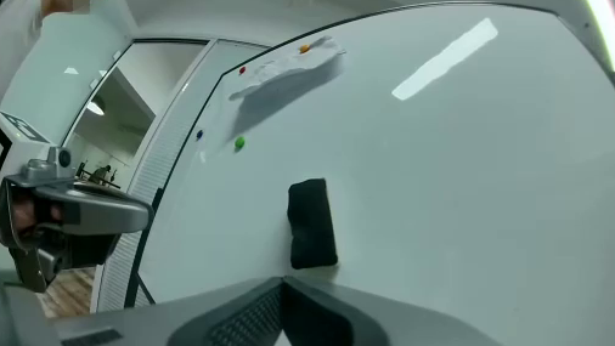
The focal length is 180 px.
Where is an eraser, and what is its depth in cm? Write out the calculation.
Location: (312, 222)
Edge pixels: (308, 180), (314, 267)
Size in the image = sqrt((314 - 308)^2 + (267 - 180)^2) = 87 px
True size ≈ 10.7 cm
Distance from the camera = focal length * true size / size in the image = 180 * 10.7 / 87 = 22.1 cm
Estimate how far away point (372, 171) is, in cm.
23.1
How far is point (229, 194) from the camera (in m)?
0.373
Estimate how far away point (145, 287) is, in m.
0.441
